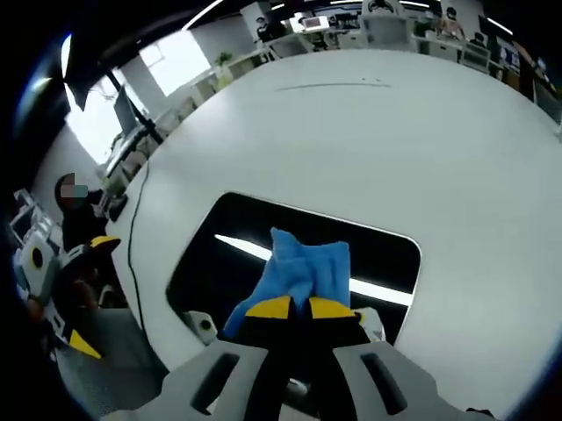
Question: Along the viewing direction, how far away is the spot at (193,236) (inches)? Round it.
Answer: I'd estimate 8 inches.

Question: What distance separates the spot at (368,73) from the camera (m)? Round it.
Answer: The spot at (368,73) sits about 0.35 meters away.

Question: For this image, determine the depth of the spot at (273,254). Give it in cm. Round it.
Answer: It's 12 centimeters away.

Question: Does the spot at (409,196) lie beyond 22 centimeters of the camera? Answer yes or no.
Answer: no

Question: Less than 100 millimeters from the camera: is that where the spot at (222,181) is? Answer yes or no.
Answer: no

